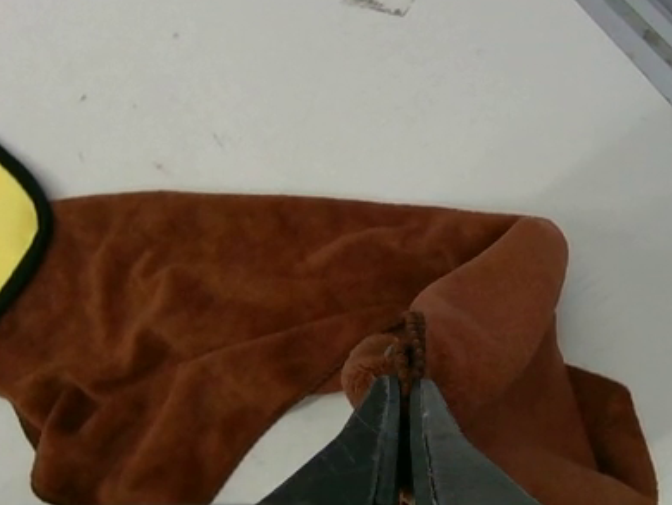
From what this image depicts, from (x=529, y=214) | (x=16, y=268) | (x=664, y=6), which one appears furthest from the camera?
(x=16, y=268)

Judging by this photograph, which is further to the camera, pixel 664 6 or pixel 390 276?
pixel 664 6

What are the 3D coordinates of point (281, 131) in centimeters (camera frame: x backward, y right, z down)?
(-43.4, -3.2, -7.4)

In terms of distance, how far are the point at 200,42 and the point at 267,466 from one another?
27.7cm

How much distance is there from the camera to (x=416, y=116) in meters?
0.409

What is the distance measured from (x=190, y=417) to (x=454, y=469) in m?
0.318

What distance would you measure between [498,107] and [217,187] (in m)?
0.178

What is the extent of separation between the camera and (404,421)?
11.9 cm

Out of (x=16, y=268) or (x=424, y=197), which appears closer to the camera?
(x=424, y=197)

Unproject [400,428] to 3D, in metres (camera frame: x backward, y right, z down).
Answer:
(-0.114, 0.011, 0.030)

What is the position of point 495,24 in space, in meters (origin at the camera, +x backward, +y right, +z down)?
(-0.409, 0.095, -0.135)

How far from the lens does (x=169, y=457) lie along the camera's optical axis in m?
0.386

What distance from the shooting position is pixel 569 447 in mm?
285

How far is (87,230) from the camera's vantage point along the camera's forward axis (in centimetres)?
45.3

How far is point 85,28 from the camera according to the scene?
0.502 meters

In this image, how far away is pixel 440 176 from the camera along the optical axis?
0.394m

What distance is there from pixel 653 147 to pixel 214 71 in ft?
0.907

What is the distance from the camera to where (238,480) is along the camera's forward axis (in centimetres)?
38.3

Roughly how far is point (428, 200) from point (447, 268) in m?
0.049

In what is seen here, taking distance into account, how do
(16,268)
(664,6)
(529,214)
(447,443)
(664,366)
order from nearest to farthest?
1. (447,443)
2. (664,366)
3. (529,214)
4. (664,6)
5. (16,268)

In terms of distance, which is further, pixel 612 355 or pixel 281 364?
pixel 281 364

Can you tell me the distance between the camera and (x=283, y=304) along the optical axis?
0.389m

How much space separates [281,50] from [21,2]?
210 millimetres
